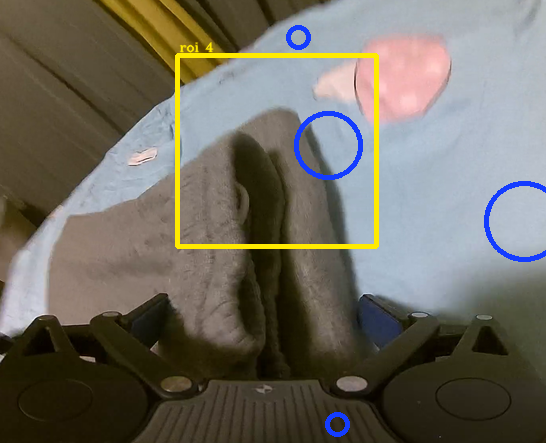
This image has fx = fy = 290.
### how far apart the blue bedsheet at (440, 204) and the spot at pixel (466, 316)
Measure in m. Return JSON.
{"value_m": 0.067}

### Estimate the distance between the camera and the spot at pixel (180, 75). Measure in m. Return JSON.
{"value_m": 1.069}

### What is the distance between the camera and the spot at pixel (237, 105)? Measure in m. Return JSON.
{"value_m": 0.377}

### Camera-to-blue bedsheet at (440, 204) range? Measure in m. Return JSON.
{"value_m": 0.157}

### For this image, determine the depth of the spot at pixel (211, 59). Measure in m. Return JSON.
{"value_m": 1.031}

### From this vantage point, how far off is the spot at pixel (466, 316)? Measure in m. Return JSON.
{"value_m": 0.118}

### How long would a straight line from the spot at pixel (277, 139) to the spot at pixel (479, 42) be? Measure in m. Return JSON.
{"value_m": 0.219}

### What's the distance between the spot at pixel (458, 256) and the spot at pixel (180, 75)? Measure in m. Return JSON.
{"value_m": 1.201}

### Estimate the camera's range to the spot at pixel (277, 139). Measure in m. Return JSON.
{"value_m": 0.188}

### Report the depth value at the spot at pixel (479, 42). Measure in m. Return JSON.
{"value_m": 0.191}

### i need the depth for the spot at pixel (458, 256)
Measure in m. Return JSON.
{"value_m": 0.136}

